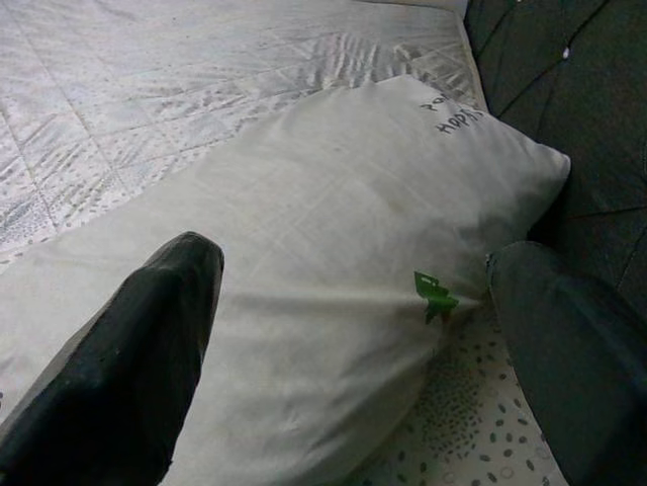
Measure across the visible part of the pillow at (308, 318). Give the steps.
True size ≈ 31.7 cm
Opposite edges: (215, 149), (377, 444)
Size in pixels = √((377 - 215)² + (444 - 149)²) = 337 px
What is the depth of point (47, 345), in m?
0.289
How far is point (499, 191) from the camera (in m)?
0.416
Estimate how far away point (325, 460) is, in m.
0.257
